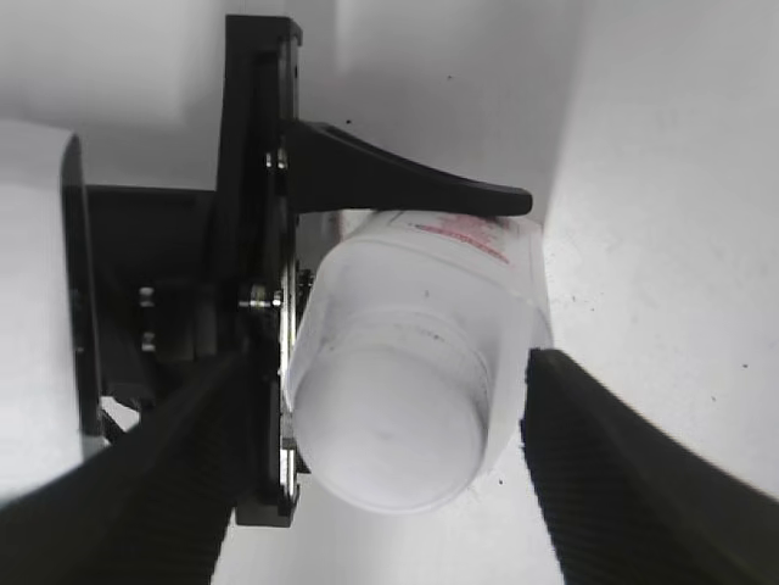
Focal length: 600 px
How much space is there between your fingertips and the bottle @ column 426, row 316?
0.018 m
